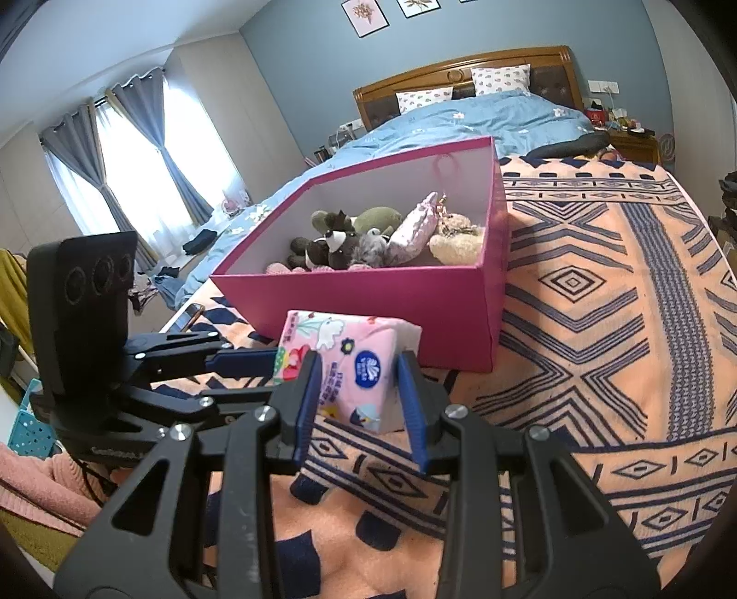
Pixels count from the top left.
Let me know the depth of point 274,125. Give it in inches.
It's about 100.4in away.
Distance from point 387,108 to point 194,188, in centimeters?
roughly 187.2cm
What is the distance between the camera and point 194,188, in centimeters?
It's 223.8cm away.
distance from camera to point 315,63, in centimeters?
The depth is 200.2cm.
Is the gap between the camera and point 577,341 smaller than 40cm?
yes
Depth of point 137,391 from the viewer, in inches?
Depth: 4.1in.
